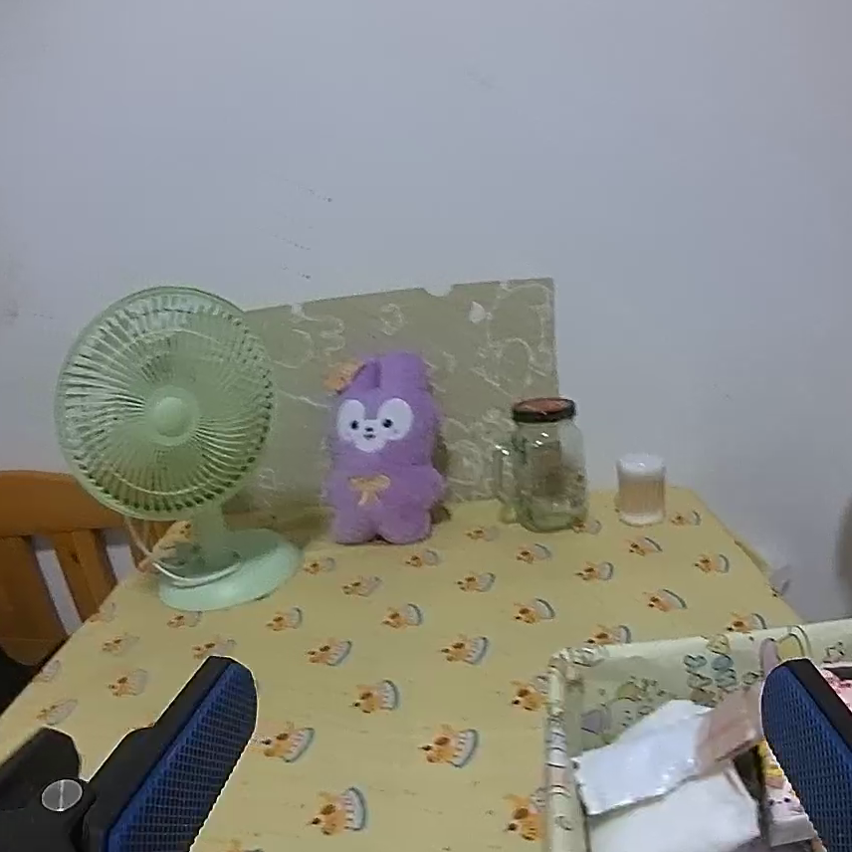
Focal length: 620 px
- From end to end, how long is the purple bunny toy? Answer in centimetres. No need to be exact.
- 22cm.
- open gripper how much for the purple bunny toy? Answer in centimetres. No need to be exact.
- 12cm.
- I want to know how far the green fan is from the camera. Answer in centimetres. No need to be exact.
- 47cm.
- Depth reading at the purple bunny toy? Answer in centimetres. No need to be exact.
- 68cm.
